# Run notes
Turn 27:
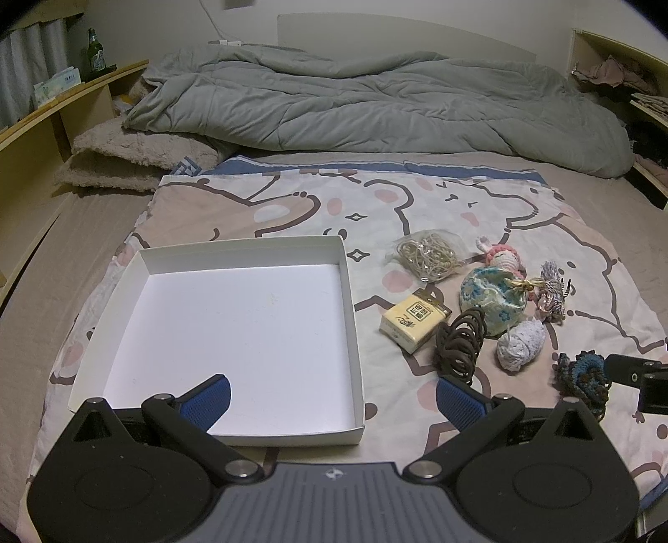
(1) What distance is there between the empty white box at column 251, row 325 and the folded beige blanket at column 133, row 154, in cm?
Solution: 57.0 centimetres
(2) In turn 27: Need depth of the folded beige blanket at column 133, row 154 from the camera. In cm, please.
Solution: 56.9 centimetres
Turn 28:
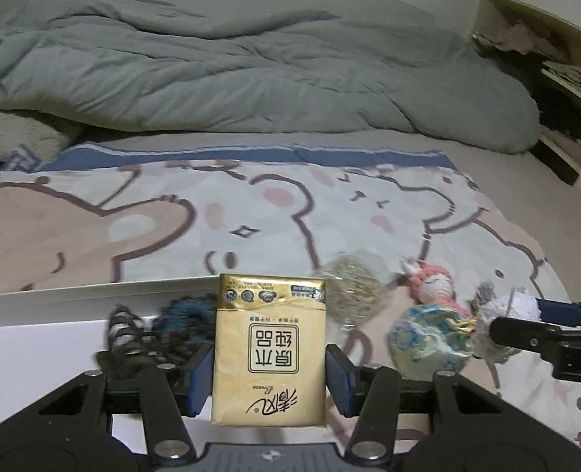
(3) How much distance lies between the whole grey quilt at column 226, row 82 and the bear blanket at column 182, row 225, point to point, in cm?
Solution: 39.7 centimetres
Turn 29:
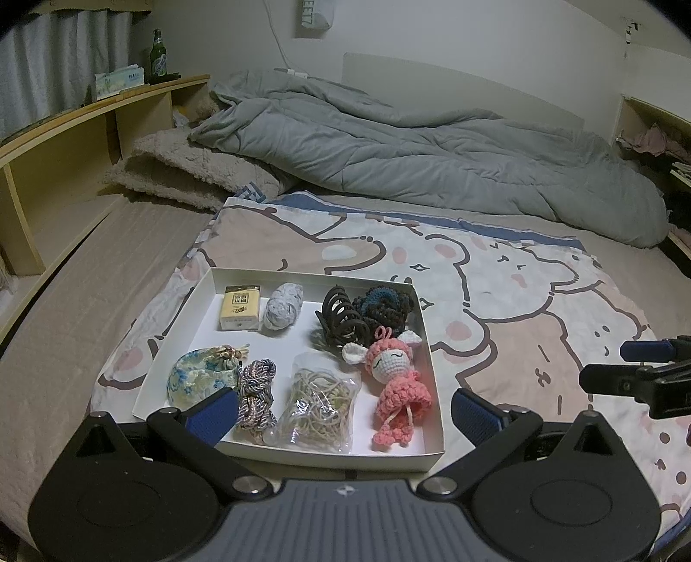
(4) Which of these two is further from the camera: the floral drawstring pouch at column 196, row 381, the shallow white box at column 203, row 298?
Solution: The shallow white box
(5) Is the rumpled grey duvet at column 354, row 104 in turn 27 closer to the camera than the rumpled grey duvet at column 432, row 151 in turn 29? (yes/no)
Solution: Yes
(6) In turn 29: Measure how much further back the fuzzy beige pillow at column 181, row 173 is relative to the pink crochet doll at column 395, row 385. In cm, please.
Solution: 34.1 centimetres
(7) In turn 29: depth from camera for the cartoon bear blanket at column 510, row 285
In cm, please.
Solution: 57.1 centimetres
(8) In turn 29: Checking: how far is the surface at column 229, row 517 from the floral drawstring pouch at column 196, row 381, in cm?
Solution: 31.8 centimetres
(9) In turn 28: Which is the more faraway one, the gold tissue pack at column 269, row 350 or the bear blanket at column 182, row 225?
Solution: The bear blanket
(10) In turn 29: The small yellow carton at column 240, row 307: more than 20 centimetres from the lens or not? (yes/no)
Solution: Yes
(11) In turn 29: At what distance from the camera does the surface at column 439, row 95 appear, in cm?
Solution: 104.2 centimetres
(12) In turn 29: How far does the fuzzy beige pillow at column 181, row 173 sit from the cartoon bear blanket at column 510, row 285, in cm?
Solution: 79.9 centimetres
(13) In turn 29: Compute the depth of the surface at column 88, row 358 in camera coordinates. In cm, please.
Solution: 36.5 centimetres
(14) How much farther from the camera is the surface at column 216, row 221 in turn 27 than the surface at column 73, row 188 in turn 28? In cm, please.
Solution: 10.6 centimetres
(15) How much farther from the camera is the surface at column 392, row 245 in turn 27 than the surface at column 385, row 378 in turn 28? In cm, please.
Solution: 37.7 centimetres
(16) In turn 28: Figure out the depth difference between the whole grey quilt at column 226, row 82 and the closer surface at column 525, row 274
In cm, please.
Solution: 17.0 centimetres
